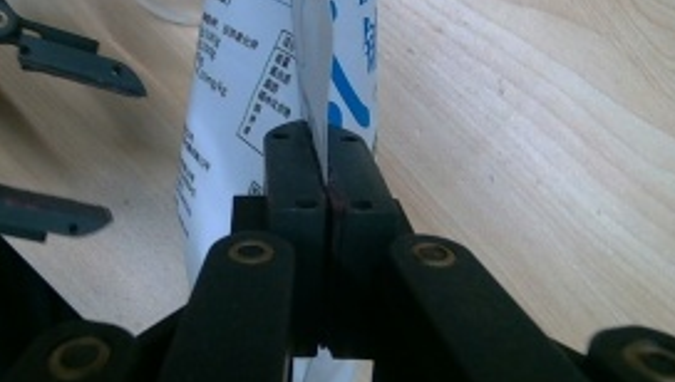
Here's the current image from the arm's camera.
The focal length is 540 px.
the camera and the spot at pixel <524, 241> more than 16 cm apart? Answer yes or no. Yes.
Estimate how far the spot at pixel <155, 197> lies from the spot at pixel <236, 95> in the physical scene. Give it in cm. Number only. 12.4
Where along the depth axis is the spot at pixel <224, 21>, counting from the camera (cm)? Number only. 13.1
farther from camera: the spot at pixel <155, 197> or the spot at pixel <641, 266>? spot at pixel <641, 266>
